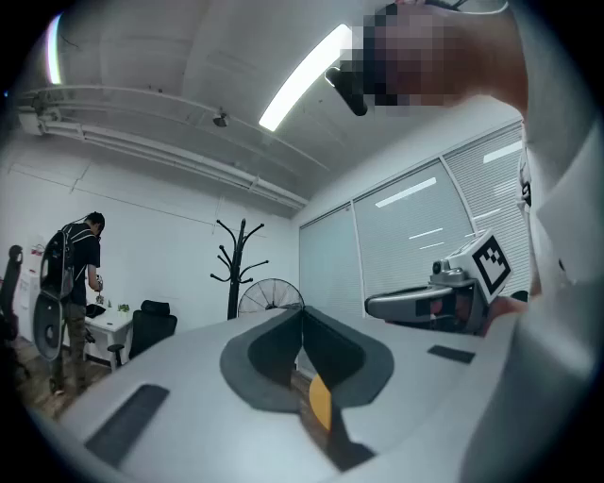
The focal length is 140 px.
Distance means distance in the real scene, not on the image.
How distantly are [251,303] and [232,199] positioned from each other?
1.678 meters

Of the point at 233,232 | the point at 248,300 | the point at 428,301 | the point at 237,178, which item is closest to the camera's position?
the point at 428,301

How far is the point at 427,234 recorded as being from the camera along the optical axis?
1000 mm

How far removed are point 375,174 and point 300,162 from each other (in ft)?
5.239

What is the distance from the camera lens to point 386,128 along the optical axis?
1479 millimetres

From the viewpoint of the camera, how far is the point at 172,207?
1.579m

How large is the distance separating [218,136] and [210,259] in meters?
1.941

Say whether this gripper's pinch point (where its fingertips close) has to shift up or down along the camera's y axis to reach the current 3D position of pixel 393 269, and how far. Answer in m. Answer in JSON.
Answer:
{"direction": "down", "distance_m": 0.220}

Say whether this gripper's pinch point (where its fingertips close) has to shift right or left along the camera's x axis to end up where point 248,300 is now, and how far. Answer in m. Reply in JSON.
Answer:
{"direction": "left", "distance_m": 0.589}

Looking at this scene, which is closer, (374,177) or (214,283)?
(374,177)

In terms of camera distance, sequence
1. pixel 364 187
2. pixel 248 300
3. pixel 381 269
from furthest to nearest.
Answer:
1. pixel 364 187
2. pixel 248 300
3. pixel 381 269

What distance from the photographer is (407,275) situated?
3.529 feet

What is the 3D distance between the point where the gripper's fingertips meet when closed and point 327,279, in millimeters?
1747

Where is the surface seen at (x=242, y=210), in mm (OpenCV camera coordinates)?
(-996, -491, 2250)

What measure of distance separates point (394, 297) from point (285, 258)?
2382 mm

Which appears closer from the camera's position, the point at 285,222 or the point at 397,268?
the point at 397,268

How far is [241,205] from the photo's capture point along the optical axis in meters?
2.265

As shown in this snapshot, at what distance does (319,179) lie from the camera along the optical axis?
2.384m

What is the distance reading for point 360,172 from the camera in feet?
5.629

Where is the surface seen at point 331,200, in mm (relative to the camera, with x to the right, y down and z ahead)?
(442, -589, 2039)

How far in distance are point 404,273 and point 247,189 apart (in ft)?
7.321

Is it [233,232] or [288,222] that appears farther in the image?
[288,222]

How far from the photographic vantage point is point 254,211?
238.3cm

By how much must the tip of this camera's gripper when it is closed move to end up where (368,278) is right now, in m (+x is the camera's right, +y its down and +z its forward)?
(0.672, 0.341, 1.239)

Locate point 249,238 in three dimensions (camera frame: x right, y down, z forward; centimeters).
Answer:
(-83.3, -3.1, 219.7)

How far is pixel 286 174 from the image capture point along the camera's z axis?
8.479ft

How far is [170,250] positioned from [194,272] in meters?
0.436
